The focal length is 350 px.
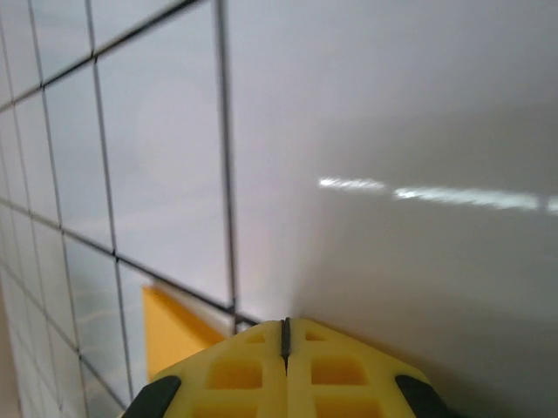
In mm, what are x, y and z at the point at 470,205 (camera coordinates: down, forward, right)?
(-1, 60, 34)

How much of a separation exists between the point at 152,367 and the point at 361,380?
120mm

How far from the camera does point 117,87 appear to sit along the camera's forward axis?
0.151 meters

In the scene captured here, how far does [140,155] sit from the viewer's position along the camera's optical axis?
0.474 feet

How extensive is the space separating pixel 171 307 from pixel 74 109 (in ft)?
0.437

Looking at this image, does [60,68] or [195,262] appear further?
[60,68]

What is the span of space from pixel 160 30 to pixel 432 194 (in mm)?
108

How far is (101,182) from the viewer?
0.590 feet

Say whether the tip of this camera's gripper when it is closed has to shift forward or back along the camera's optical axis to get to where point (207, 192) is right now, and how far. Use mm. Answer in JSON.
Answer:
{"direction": "forward", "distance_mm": 22}

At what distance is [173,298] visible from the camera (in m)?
0.143

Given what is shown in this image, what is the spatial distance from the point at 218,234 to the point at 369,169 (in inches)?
2.32

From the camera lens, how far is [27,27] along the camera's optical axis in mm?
234

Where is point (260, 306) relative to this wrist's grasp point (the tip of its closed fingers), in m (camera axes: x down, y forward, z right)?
(-0.006, 0.012, -0.008)

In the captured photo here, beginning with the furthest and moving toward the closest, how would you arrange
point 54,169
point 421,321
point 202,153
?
point 54,169 → point 202,153 → point 421,321

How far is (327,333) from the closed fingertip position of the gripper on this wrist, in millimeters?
16

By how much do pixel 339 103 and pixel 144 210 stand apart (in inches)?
4.16

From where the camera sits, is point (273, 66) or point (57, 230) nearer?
point (273, 66)

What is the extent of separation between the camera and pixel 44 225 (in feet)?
0.933

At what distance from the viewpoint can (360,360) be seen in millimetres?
69

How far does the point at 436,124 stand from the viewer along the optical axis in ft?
0.204

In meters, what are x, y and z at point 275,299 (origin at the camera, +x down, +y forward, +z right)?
(0.025, 0.099, -0.001)

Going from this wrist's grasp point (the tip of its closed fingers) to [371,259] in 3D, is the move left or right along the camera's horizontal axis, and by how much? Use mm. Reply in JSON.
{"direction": "right", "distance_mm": 18}

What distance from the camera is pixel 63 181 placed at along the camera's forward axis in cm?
22.9

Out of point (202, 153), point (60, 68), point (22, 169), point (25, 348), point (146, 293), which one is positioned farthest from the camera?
point (25, 348)

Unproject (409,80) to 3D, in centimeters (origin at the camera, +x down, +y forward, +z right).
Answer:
(-2.5, 6.4, 2.5)

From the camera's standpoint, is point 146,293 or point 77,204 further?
point 77,204

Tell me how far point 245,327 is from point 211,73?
0.081 m
